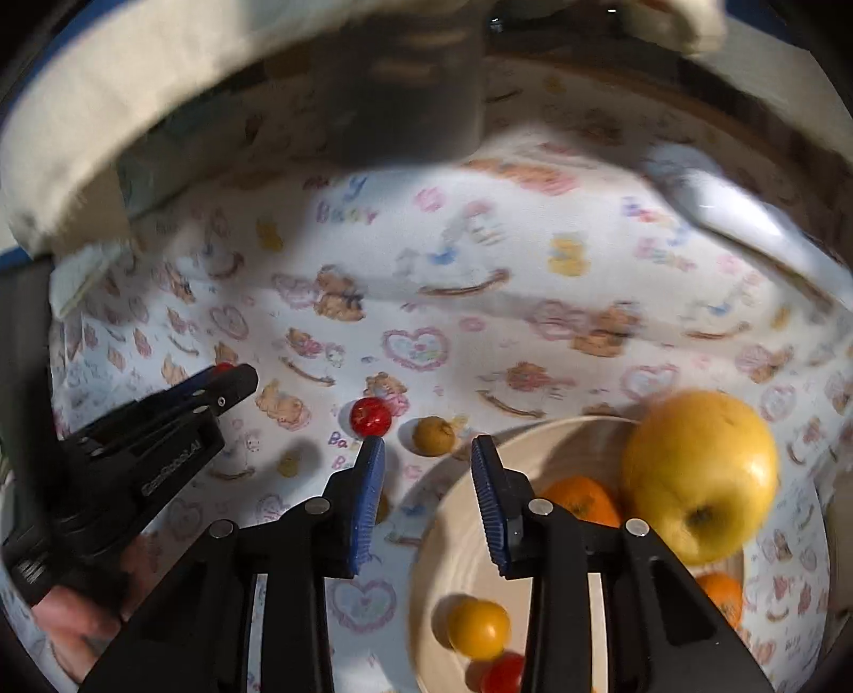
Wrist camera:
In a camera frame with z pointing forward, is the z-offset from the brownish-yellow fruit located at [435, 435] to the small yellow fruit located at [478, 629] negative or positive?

negative

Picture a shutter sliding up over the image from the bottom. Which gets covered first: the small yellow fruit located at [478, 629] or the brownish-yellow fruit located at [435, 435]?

the small yellow fruit

